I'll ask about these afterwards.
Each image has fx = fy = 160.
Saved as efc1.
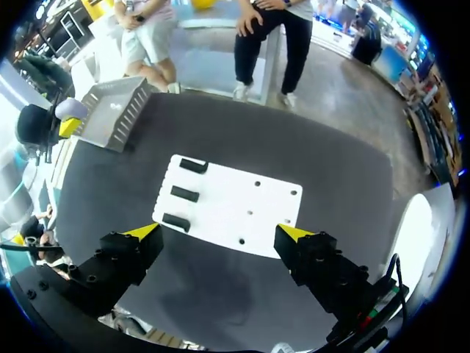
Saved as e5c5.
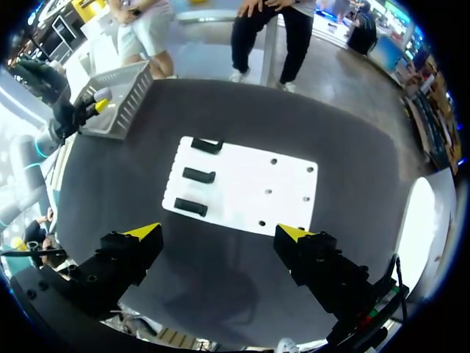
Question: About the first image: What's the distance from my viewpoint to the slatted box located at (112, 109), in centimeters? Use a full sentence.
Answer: The slatted box located at (112, 109) lies at roughly 41.6 cm from the camera.

